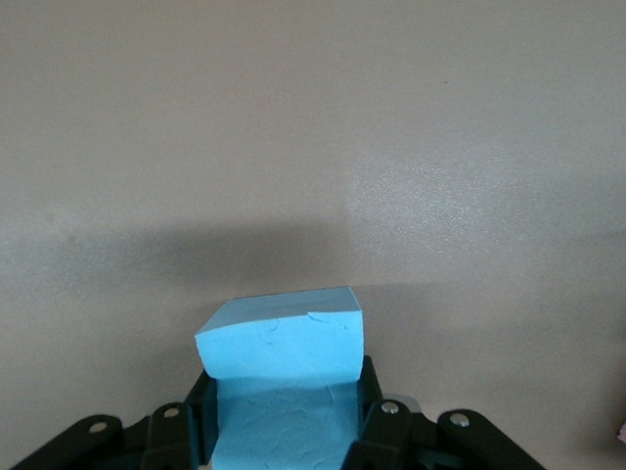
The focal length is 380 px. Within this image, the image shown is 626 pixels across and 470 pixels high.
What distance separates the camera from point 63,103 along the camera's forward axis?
0.639ft

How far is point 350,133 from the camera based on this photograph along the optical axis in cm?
19.0

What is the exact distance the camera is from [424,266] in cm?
19.0

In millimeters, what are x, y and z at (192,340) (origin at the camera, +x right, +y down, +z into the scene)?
(-63, 53, 194)

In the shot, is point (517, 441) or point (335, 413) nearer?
point (335, 413)

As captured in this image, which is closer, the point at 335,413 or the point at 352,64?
the point at 335,413

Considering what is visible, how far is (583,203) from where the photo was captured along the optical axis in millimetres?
188

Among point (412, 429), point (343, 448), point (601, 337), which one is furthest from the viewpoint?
point (601, 337)

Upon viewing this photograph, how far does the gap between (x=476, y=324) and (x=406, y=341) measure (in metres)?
0.04

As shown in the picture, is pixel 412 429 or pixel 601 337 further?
pixel 601 337

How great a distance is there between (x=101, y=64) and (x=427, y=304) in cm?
20.8

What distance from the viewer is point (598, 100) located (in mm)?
187

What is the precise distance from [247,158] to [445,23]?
120 millimetres

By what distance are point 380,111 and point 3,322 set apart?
0.738 ft

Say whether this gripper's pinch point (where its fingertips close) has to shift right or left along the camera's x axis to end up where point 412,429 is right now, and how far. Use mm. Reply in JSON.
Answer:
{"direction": "right", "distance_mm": 39}

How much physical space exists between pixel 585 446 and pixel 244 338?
0.18 metres

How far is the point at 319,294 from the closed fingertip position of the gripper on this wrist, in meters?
0.04

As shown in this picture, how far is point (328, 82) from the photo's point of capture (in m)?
0.19

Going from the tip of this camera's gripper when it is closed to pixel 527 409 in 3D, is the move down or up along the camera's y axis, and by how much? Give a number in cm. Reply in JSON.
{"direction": "down", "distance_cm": 2.8}

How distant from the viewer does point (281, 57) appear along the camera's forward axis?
0.627ft

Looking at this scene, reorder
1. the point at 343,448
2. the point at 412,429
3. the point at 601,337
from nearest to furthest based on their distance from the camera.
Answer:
the point at 412,429 → the point at 343,448 → the point at 601,337

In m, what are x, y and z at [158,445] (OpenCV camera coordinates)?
(-0.039, 0.052, 0.094)

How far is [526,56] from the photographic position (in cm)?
18.7

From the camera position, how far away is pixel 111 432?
0.10m

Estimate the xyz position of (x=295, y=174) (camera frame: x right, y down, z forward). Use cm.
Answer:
(-1.0, -3.1, 19.2)

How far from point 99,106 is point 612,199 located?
26.5cm

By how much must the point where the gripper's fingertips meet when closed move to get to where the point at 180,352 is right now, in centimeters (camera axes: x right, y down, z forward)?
(-5.9, 0.0, 3.1)
